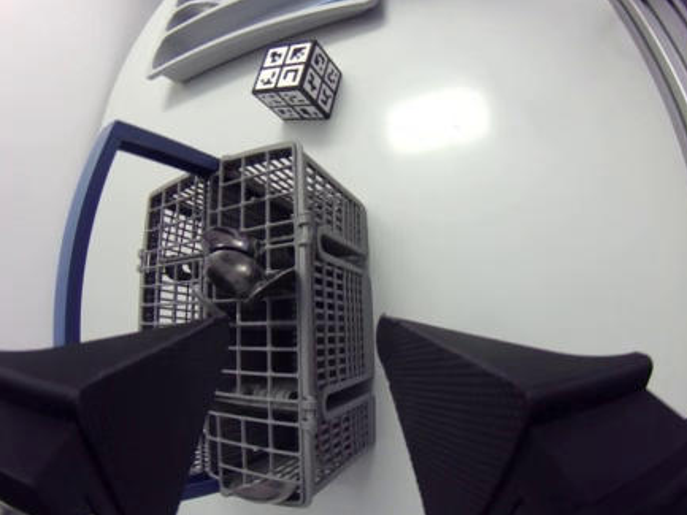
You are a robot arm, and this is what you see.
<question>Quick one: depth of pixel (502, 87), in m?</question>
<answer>roughly 0.278 m</answer>
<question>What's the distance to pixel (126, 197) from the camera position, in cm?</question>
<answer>roughly 48.0 cm</answer>
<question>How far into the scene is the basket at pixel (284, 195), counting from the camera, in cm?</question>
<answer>roughly 20.8 cm</answer>
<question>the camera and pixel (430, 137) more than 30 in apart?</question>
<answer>no</answer>
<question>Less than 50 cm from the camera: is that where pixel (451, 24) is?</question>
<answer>yes</answer>
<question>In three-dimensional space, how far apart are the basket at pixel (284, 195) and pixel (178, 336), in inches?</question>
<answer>roughly 5.7 in</answer>
